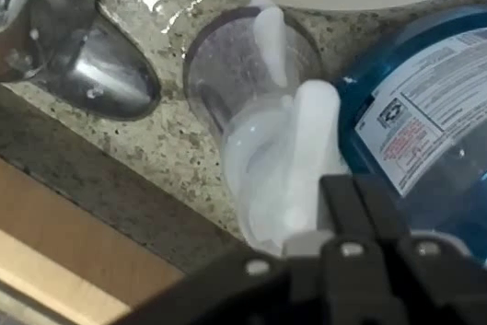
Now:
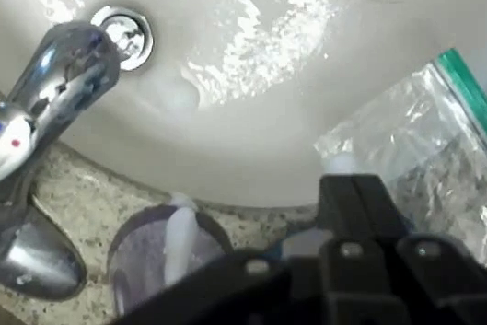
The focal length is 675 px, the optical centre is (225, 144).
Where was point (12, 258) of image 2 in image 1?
[80, 69]
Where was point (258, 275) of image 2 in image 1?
on the gripper
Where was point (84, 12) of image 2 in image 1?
out of view
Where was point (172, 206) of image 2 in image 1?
[254, 7]
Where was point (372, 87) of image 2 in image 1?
out of view
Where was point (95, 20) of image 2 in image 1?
out of view
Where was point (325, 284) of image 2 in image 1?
on the gripper
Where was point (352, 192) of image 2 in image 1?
on the gripper
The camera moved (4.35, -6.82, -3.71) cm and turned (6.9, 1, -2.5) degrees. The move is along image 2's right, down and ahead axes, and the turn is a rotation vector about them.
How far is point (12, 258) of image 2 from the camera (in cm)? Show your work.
In image 1: (80, 69)
Lens distortion: small
Corrected for the turn = (80, 69) rotated by (-6.9, -1, 2.5) degrees = (70, 144)
Parallax in y = 144 - 258 = -114 px
Pixels from centre = 144 - 144 = 0 px
Depth = (focal length * move down - pixels from centre * move ahead) / parallax = (675 * (-6.82) - 0 * (-3.71)) / (-114) = (-4603.5 - 0) / (-114) = -4603.5 / (-114) = 40.4 cm
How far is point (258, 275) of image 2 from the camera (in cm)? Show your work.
In image 1: it moves with the camera, so can't triangulate
Estimated depth ~ 11.8 cm
